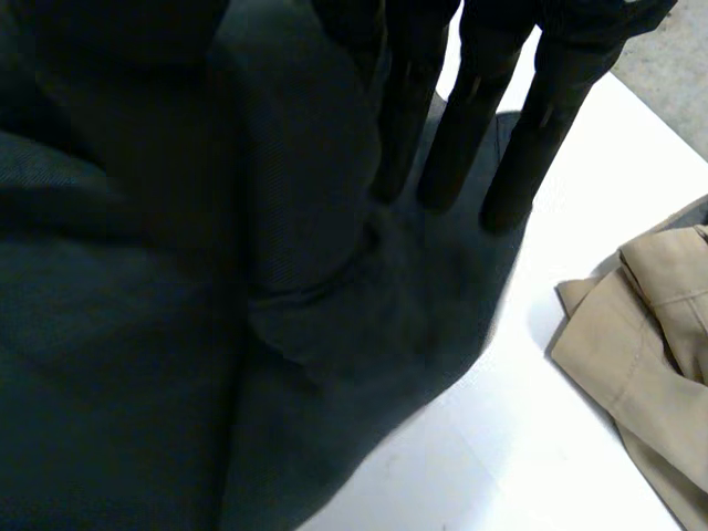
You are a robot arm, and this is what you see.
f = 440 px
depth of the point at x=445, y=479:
16.8 cm
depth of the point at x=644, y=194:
38.2 cm
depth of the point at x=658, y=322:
24.6 cm
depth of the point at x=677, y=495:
19.8 cm
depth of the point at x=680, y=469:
18.8 cm
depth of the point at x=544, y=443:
19.6 cm
